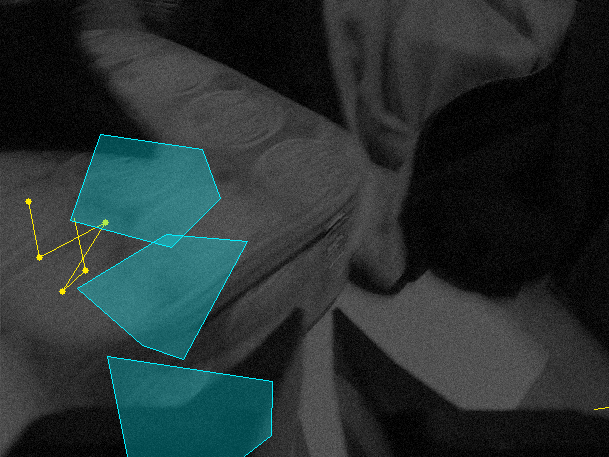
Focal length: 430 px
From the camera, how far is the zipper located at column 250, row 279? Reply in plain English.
The range from the camera to the zipper located at column 250, row 279 is 179mm.
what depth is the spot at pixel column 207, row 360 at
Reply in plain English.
From the viewpoint of this photo, the spot at pixel column 207, row 360 is 185mm away.
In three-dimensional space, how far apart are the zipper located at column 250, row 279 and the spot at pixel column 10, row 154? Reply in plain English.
The distance separating the zipper located at column 250, row 279 and the spot at pixel column 10, row 154 is roughly 132mm.
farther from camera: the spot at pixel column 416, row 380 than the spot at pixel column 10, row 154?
No
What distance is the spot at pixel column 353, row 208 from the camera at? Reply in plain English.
The range from the camera to the spot at pixel column 353, row 208 is 228mm.
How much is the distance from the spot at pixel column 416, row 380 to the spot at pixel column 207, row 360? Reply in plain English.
From the spot at pixel column 416, row 380 to the spot at pixel column 207, row 360 it is 120mm.
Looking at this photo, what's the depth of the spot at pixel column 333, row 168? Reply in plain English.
The spot at pixel column 333, row 168 is at a depth of 228mm.
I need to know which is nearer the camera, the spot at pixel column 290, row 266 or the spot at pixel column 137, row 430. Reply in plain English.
In the depth comparison of the spot at pixel column 290, row 266 and the spot at pixel column 137, row 430, the closer one is the spot at pixel column 137, row 430.
